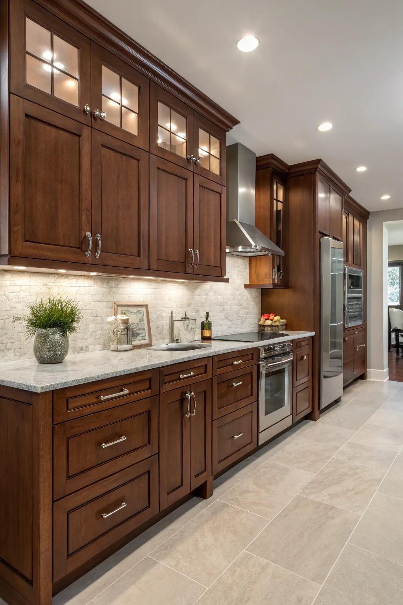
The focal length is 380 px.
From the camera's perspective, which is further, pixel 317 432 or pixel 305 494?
pixel 317 432

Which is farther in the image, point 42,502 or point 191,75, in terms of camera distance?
point 191,75

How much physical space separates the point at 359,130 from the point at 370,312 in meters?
3.66

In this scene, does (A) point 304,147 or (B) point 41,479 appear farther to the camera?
(A) point 304,147

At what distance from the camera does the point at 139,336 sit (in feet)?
8.93

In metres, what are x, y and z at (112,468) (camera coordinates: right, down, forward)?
(-0.42, 0.77, 1.75)

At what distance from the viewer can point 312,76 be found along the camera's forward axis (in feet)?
8.20

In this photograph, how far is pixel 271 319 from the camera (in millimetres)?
4148

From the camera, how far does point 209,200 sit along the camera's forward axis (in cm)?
295

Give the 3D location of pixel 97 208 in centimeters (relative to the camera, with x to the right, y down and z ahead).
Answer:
(-56, -51, 204)

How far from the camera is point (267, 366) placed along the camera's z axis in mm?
3092

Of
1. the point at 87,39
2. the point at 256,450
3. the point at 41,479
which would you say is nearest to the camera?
the point at 41,479

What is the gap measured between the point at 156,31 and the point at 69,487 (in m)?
2.35

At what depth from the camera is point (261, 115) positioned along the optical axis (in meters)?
3.06

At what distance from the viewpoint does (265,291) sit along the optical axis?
443cm

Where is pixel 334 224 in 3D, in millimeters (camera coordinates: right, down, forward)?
(1620, -945, 4562)

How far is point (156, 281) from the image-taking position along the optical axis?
2.95 metres

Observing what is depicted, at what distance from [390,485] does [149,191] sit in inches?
102

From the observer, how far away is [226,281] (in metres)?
3.11

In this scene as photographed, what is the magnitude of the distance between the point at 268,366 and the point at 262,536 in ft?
4.38

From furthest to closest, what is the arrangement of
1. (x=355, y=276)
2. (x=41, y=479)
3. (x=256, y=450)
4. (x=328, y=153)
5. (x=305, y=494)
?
1. (x=355, y=276)
2. (x=328, y=153)
3. (x=256, y=450)
4. (x=305, y=494)
5. (x=41, y=479)

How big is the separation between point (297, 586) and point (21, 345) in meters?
1.78

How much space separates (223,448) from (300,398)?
4.80ft
